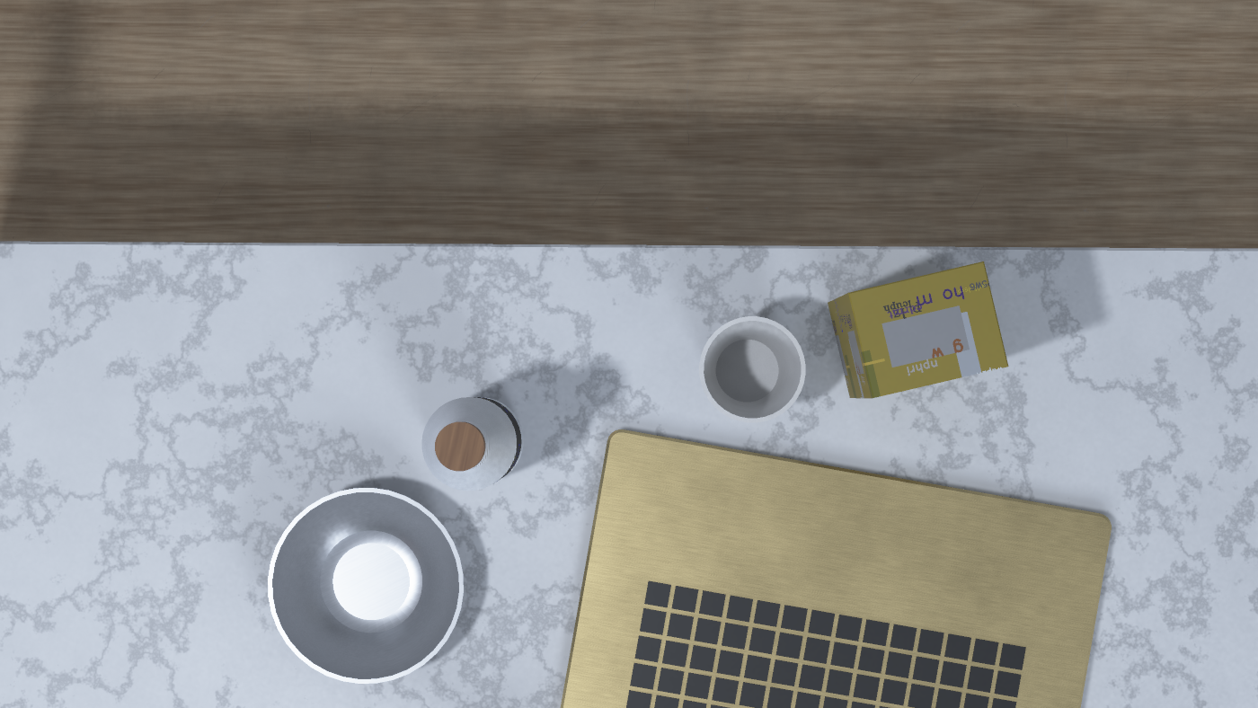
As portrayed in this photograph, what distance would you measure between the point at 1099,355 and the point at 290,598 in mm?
581

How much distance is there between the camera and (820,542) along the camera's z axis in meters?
1.850

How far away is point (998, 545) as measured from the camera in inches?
72.85

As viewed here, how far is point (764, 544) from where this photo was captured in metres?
1.850

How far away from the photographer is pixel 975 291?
1.688 m

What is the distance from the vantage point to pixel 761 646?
6.064ft

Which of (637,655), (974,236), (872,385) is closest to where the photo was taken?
(872,385)

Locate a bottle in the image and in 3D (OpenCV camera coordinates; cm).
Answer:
[472, 442], at (-9.5, 5.4, 163.3)

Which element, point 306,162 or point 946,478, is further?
point 306,162

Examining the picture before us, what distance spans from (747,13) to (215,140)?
1.798 feet

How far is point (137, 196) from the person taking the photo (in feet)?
8.852

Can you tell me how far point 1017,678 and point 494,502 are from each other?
0.379 meters

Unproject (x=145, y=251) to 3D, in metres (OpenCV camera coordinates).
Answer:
(-0.335, -0.071, 1.866)

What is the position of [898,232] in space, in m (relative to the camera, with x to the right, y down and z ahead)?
(0.269, -0.122, 2.698)

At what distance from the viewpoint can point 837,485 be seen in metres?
1.851

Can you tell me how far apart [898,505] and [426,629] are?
334mm

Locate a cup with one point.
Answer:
(752, 369)

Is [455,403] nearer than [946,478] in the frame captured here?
Yes

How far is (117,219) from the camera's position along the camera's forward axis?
2698 millimetres
